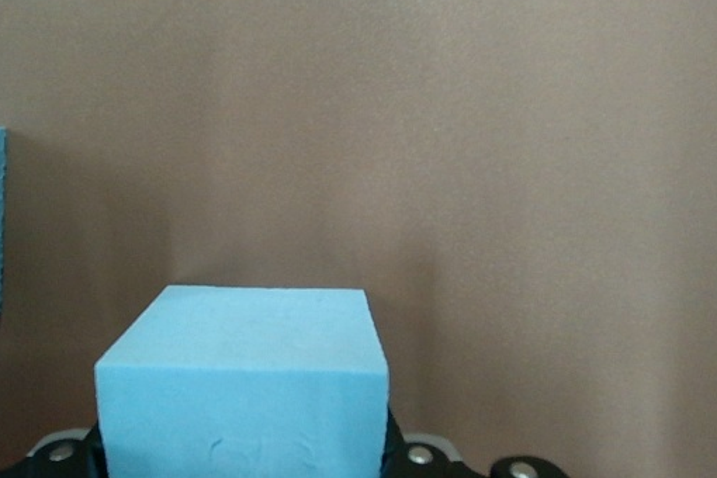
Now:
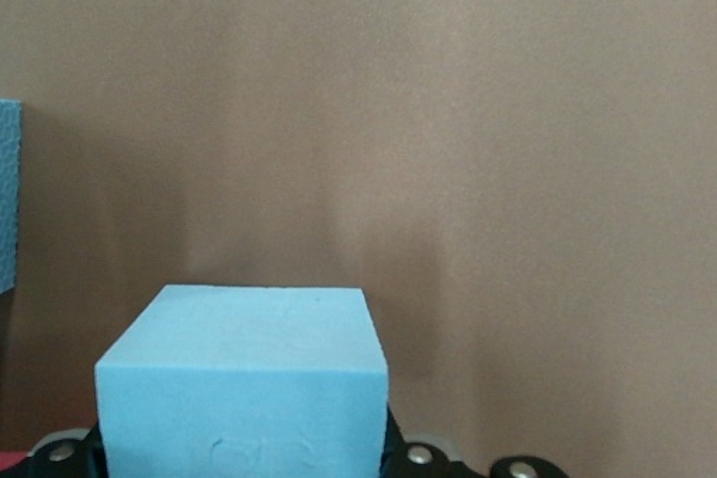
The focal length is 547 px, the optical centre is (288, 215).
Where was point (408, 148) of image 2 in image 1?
[391, 173]
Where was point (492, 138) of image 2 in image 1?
[475, 163]
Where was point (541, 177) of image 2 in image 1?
[524, 201]
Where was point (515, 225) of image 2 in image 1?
[498, 249]
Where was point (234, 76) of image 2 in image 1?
[217, 102]
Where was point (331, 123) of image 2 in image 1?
[314, 148]
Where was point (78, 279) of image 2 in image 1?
[64, 304]
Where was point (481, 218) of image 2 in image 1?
[465, 242]
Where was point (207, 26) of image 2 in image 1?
[190, 52]
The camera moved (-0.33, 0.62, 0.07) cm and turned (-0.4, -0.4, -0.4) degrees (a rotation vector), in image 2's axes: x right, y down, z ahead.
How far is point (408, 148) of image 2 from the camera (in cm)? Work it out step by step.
Same point in image 1: (391, 173)
Lens distortion: small
Corrected for the turn = (391, 173) rotated by (0.4, 0.4, 0.4) degrees = (395, 170)
Disparity in y = 170 - 148 = 22 px
Pixels from centre = 170 - 215 = -45 px
Depth = (focal length * move down - pixels from centre * move ahead) / disparity = (547 * 0.62 - (-45) * 0.07) / 22 = (339.14 - (-3.15)) / 22 = 342.29 / 22 = 15.6 cm
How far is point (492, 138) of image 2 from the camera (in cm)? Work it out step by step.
Same point in image 1: (475, 163)
Lens distortion: small
Corrected for the turn = (475, 163) rotated by (0.4, 0.4, 0.4) degrees = (480, 160)
Disparity in y = 160 - 138 = 22 px
Pixels from centre = 160 - 215 = -55 px
Depth = (focal length * move down - pixels from centre * move ahead) / disparity = (547 * 0.62 - (-55) * 0.07) / 22 = (339.14 - (-3.85)) / 22 = 342.99 / 22 = 15.6 cm
